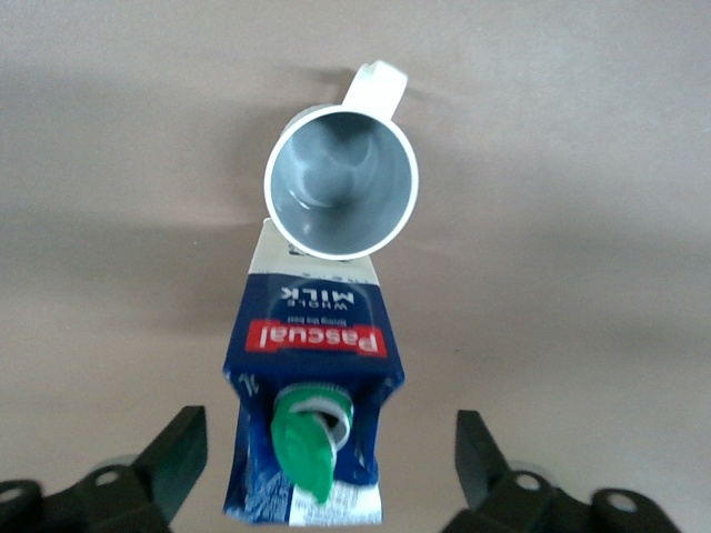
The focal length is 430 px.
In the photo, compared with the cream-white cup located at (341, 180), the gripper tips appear lower.
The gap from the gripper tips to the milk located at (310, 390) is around 0.9 inches.
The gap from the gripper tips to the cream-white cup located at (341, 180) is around 7.9 inches.
